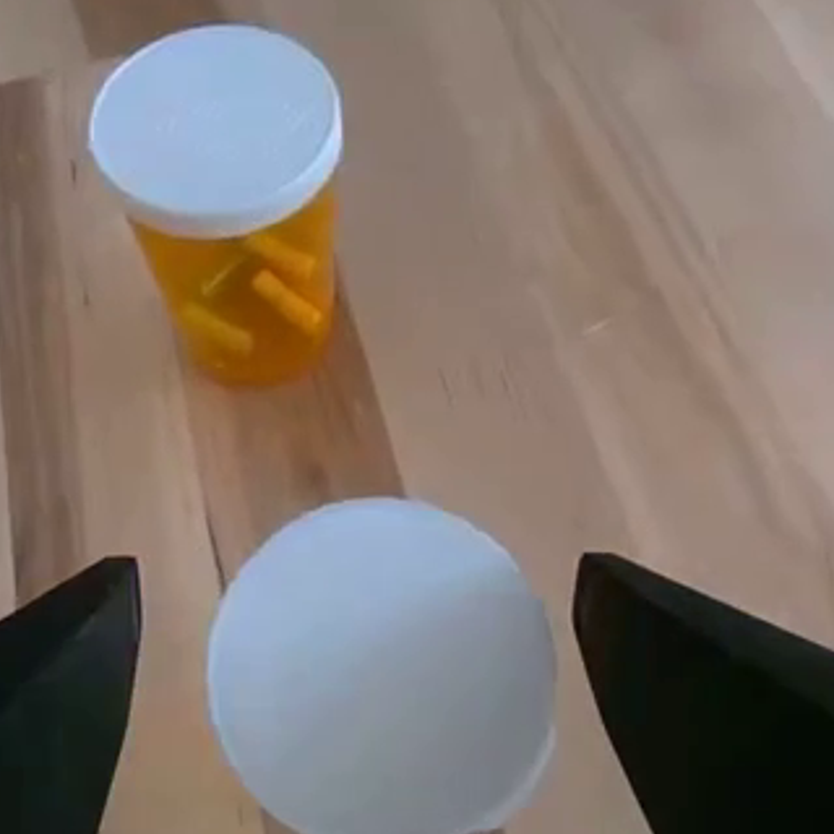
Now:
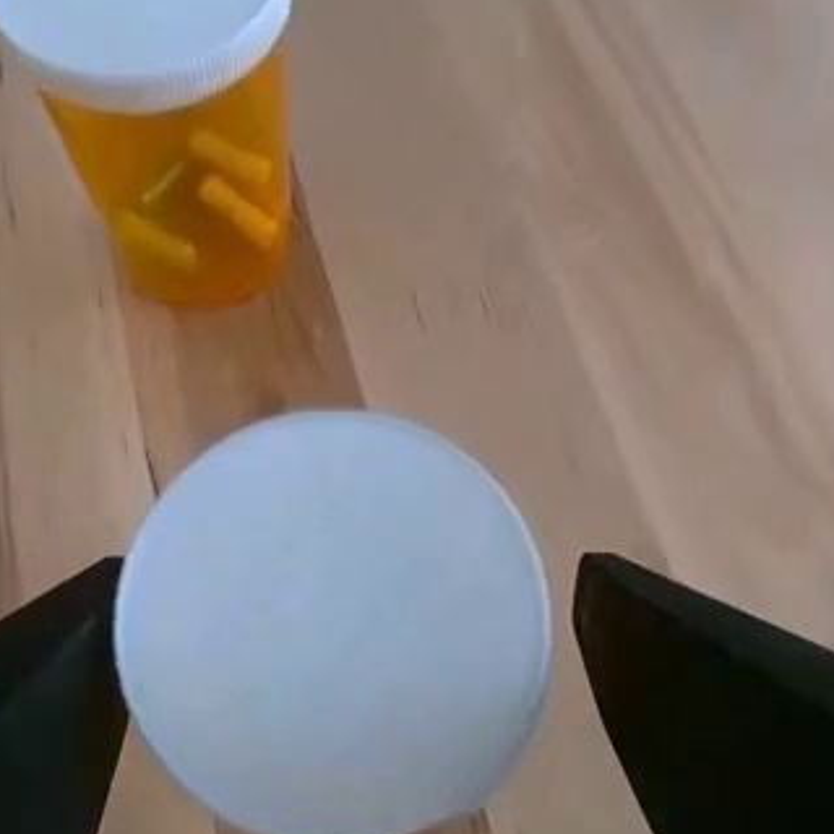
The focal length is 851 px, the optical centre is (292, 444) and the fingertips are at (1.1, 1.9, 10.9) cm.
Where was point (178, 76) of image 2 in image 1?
[250, 212]
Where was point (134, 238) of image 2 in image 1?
[197, 327]
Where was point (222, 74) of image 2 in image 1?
[286, 208]
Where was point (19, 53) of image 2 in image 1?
[113, 187]
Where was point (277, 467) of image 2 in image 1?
[328, 548]
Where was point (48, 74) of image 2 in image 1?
[138, 207]
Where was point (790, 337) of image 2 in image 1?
[780, 420]
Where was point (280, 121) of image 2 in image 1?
[327, 228]
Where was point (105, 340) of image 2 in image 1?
[170, 417]
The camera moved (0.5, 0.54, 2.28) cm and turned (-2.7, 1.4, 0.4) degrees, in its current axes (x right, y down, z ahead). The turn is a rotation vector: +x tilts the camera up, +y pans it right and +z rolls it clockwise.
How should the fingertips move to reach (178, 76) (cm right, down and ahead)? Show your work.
Match in image 1: (250, 212)
Lens distortion: small
Corrected for the turn = (250, 212) rotated by (2.7, -1.4, -0.4) degrees = (227, 168)
Disparity in y = 168 − 76 = 92 px
Pixels from centre = 168 − 444 = -276 px
Depth = (focal length × move down − pixels from centre × move ahead) ÷ disparity = (851 × 0.54 − (-276) × 2.28) ÷ 92 = (459.54 − (-629.28)) ÷ 92 = 1088.82 ÷ 92 = 11.8 cm
Right of the camera = (x − centre x) × depth ÷ focal length = (178 − 292) × 11.8 ÷ 851 = -1.6 cm
Down from the camera = (y − centre y) × depth ÷ focal length = (76 − 444) × 11.8 ÷ 851 = -5.1 cm
Offset = (right, down, depth) − fingertips = (-1.6, -5.1, 11.8) − (1.1, 1.9, 10.9) = (-2.7, -7.0, 0.9) cm
Between the fingers? no
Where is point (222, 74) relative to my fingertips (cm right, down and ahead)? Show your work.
Match in image 1: (286, 208)
Lens distortion: small
Corrected for the turn = (286, 208) rotated by (2.7, -1.4, -0.4) degrees = (263, 164)
Disparity in y = 164 − 74 = 90 px
Pixels from centre = 164 − 444 = -280 px
Depth = (focal length × move down − pixels from centre × move ahead) ÷ disparity = (851 × 0.54 − (-280) × 2.28) ÷ 90 = (459.54 − (-638.4)) ÷ 90 = 1097.94 ÷ 90 = 12.2 cm
Right of the camera = (x − centre x) × depth ÷ focal length = (222 − 292) × 12.2 ÷ 851 = -1.0 cm
Down from the camera = (y − centre y) × depth ÷ focal length = (74 − 444) × 12.2 ÷ 851 = -5.3 cm
Offset = (right, down, depth) − fingertips = (-1.0, -5.3, 12.2) − (1.1, 1.9, 10.9) = (-2.1, -7.2, 1.3) cm
Between the fingers? no
